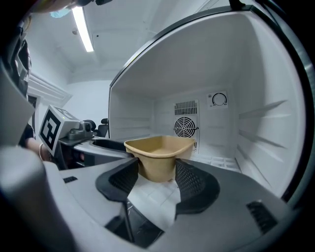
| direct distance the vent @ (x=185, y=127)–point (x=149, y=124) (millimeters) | 181 |
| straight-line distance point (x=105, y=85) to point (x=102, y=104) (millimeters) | 662 |
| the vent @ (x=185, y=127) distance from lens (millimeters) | 263 |
